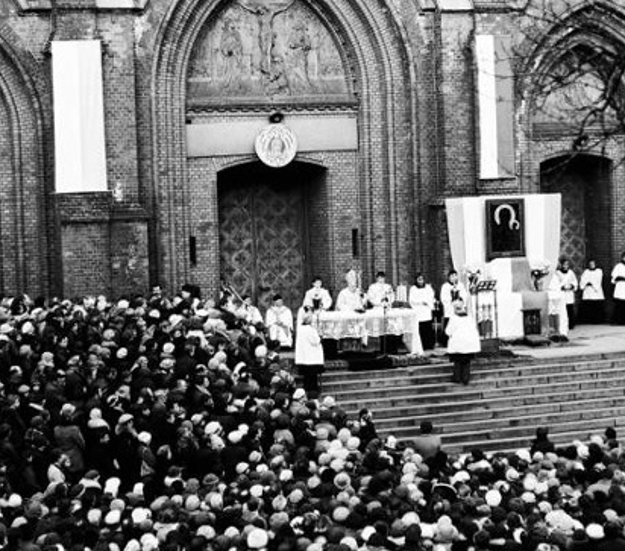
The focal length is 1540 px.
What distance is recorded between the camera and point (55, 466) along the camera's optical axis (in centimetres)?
1771

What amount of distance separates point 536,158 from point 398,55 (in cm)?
378

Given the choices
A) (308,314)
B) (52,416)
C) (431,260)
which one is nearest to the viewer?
(52,416)

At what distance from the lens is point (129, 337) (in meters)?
22.4

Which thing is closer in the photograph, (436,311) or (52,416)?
(52,416)

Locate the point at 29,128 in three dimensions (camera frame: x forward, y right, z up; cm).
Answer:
(2920, -537, 279)

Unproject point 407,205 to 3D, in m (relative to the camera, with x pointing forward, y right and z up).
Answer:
(31.41, 1.93, 1.42)

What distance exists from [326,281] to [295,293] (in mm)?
866

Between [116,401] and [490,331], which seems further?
[490,331]

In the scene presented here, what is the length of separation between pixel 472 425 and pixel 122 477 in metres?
7.22

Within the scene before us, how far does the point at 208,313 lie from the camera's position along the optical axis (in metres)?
24.4

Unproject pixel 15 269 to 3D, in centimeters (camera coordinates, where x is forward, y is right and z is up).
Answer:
(2928, -563, 12)

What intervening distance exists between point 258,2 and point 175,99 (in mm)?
2746

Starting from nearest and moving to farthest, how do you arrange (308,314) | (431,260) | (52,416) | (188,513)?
(188,513) < (52,416) < (308,314) < (431,260)

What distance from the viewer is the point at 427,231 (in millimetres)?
31248

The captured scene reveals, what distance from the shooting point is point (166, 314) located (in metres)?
24.1

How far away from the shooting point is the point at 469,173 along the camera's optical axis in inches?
1218

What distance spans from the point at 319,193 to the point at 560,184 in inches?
219

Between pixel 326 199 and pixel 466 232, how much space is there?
12.2 ft

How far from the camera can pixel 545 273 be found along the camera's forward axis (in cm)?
2877

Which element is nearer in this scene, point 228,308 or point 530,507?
point 530,507

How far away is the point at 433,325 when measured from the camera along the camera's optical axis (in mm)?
28219

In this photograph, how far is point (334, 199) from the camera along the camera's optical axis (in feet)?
103
